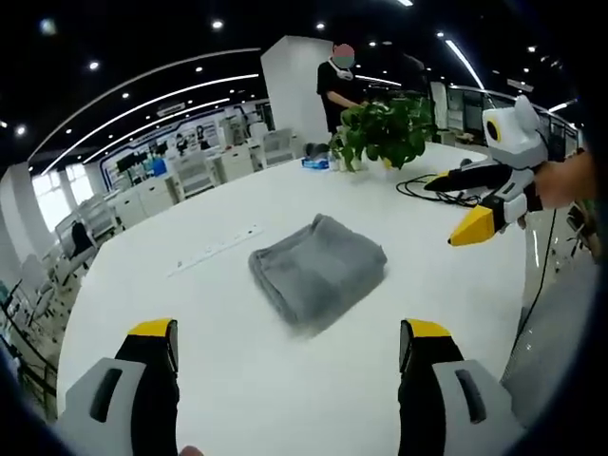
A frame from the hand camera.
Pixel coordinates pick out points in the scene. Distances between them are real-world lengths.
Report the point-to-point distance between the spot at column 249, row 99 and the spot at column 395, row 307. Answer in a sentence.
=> They're about 264.2 inches apart.
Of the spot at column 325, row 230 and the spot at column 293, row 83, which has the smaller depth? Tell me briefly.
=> The spot at column 325, row 230.
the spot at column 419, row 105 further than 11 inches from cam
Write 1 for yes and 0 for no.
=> 1
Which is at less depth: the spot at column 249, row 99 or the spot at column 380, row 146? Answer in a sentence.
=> It's the spot at column 380, row 146.
